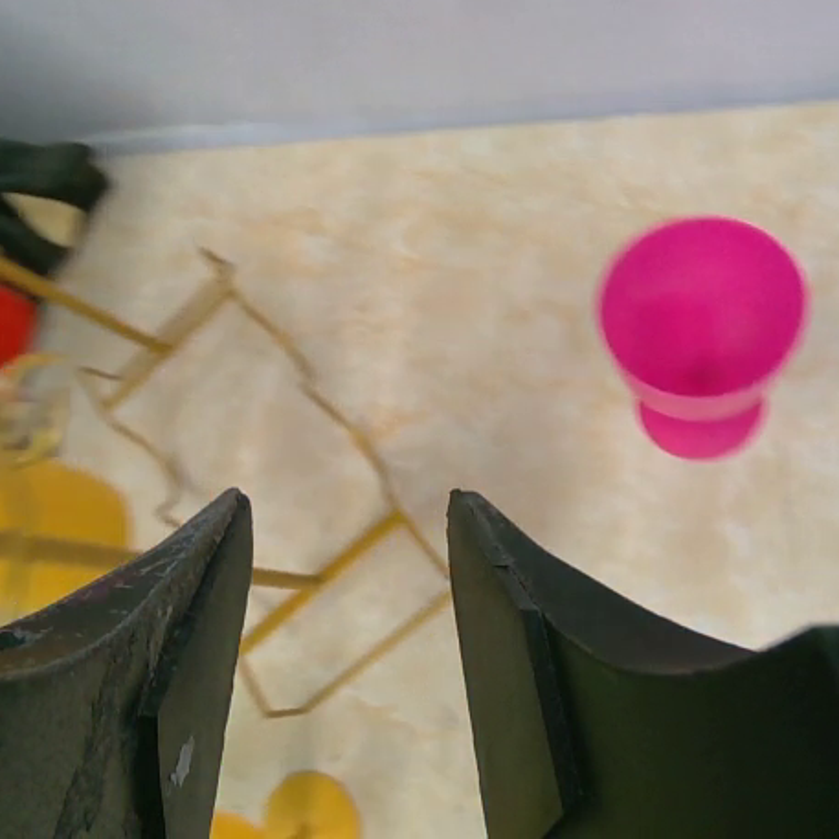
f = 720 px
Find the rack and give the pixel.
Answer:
(364, 544)
